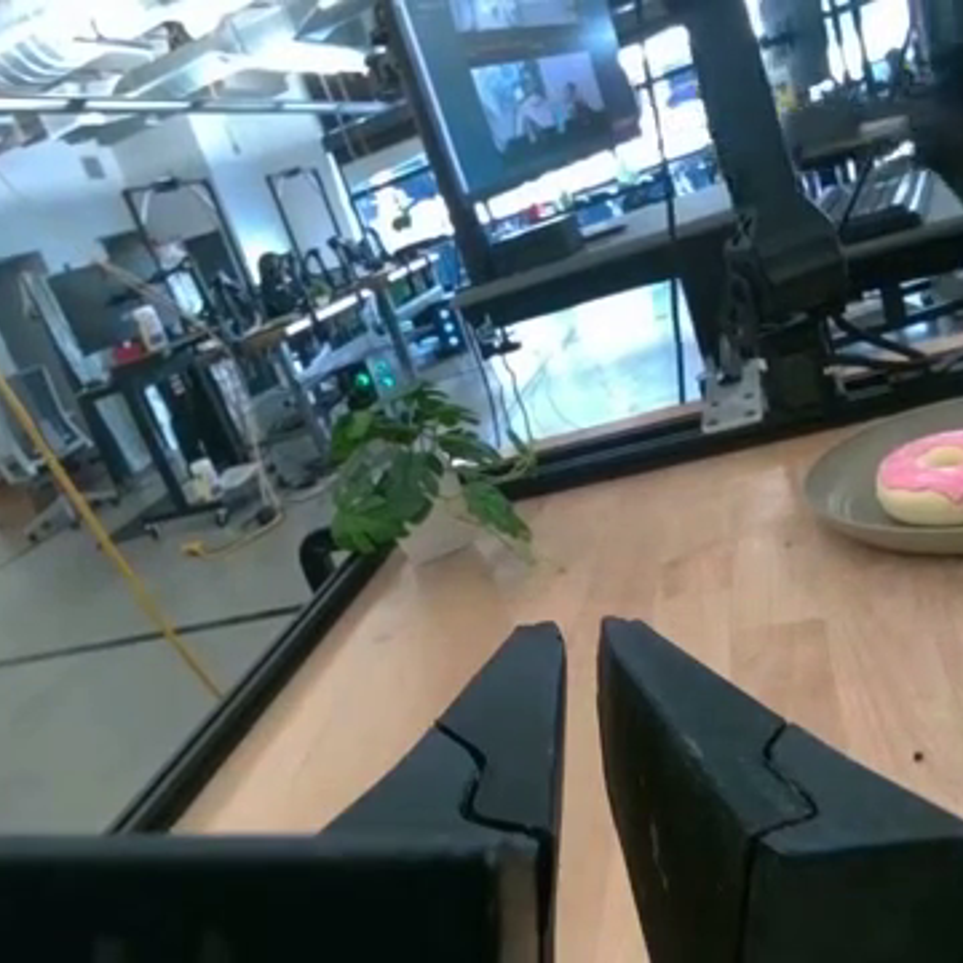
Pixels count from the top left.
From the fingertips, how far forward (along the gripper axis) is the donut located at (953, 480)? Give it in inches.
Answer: 12.9in
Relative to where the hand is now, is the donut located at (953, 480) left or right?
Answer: right
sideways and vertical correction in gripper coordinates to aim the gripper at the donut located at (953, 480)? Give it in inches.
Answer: 9.1in right; 3.7in down
